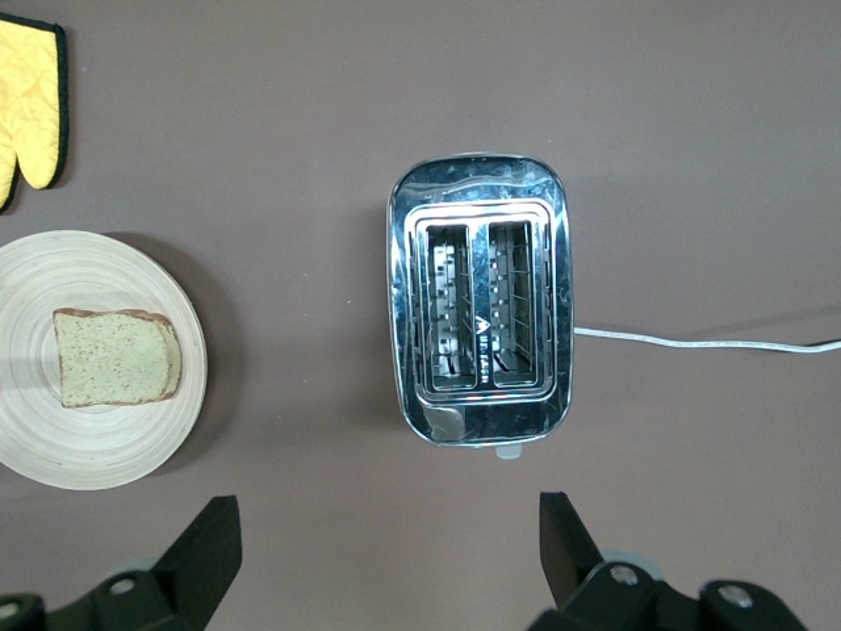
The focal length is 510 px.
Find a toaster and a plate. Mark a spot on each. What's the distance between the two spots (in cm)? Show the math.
Toaster: at (480, 262), depth ≈ 42.4 cm
Plate: at (100, 446), depth ≈ 60.8 cm
Difference in the image plane ≈ 48.1 cm
Depth difference = 60.8 - 42.4 = 18.4 cm
Distance = √(difference in the image plane² + depth difference²) = √(48.1² + 18.4²) = 51.5 cm
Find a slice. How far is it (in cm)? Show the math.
Location: (118, 355)
Opposite edges: (60, 358), (181, 352)
Size in the image = √((181 - 60)² + (358 - 352)²) = 121 px
Actual size ≈ 14.3 cm
Distance = focal length × actual size / size in the image = 510 × 14.3 / 121 = 60.3 cm
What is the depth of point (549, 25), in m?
0.576
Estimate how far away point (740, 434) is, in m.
0.621
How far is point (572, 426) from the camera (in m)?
0.622
